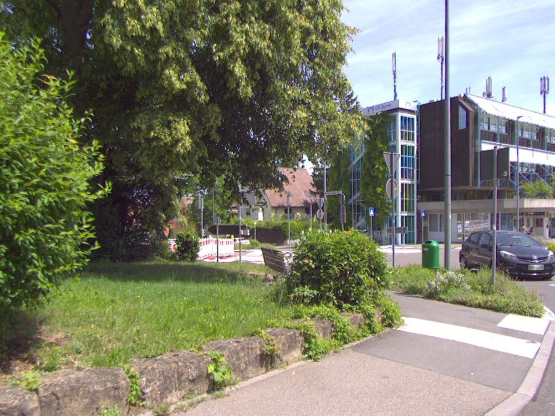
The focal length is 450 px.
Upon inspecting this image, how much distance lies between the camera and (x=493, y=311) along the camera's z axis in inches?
319

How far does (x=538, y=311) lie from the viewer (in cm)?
812

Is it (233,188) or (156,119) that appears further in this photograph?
(233,188)

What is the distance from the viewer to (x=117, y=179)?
15.6 m

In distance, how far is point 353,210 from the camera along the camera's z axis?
4823 centimetres

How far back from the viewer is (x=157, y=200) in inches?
589

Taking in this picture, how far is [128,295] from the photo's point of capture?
5925 millimetres

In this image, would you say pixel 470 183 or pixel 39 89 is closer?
pixel 39 89

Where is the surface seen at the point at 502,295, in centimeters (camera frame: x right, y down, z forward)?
(435, 163, 892)

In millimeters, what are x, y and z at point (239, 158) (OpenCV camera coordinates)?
(-768, -953, 9119)

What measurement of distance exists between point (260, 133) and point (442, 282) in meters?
4.75

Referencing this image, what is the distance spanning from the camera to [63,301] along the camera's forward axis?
5.28 m

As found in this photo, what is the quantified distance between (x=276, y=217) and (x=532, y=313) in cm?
5108

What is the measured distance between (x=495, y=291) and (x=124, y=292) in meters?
7.10

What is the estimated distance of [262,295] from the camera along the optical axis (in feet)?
22.9

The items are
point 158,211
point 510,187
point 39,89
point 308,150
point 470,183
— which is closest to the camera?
point 39,89

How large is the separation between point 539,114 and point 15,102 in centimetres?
5840

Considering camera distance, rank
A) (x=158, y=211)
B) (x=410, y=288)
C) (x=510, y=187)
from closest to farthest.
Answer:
(x=410, y=288) < (x=158, y=211) < (x=510, y=187)

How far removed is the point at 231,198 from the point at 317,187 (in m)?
58.2

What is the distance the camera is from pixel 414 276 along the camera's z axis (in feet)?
37.2

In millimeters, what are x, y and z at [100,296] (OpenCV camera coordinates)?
(-2271, 1091, 5653)

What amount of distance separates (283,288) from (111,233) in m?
10.6
